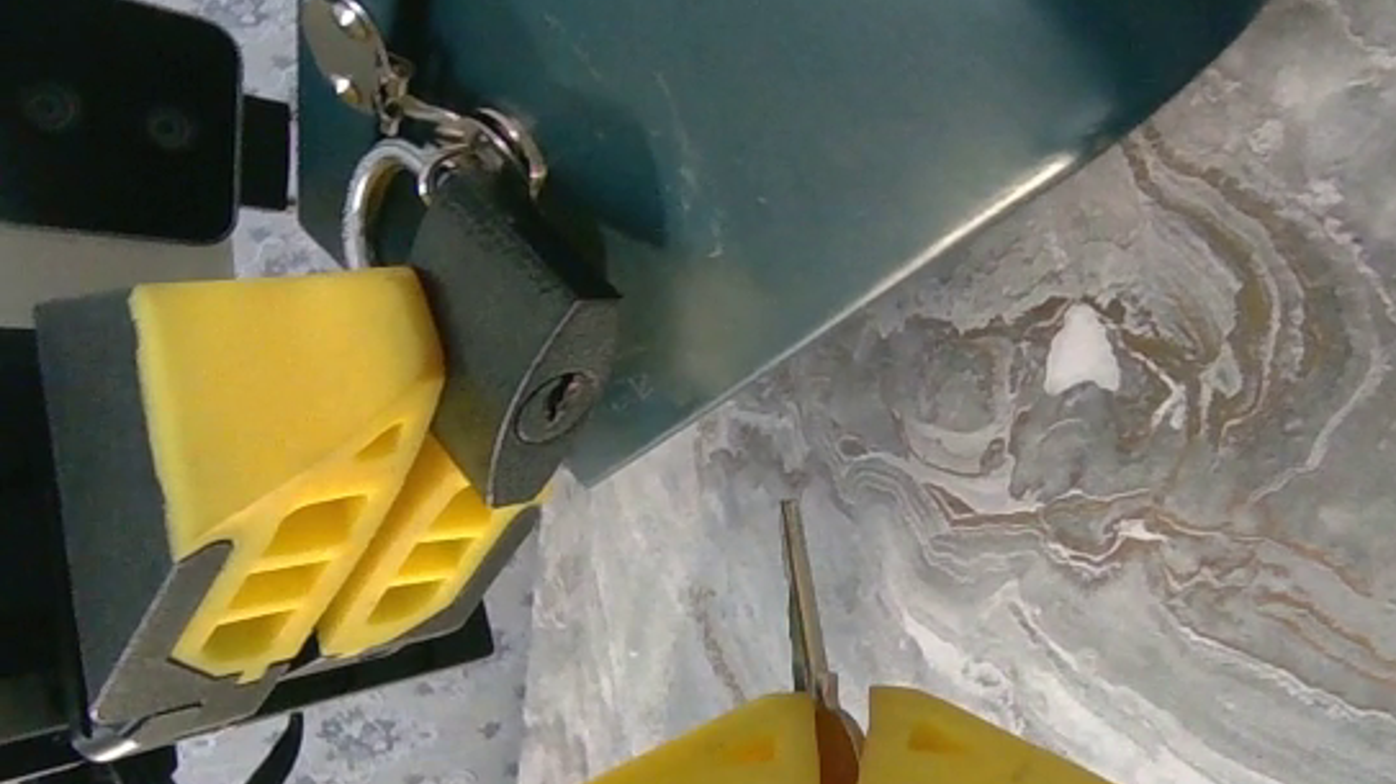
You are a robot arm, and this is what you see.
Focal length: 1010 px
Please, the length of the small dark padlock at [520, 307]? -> Roughly 0.040 metres at its longest.
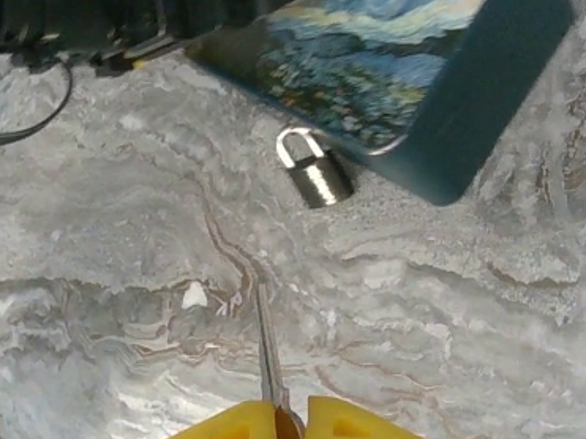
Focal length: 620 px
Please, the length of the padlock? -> Roughly 0.049 metres at its longest.
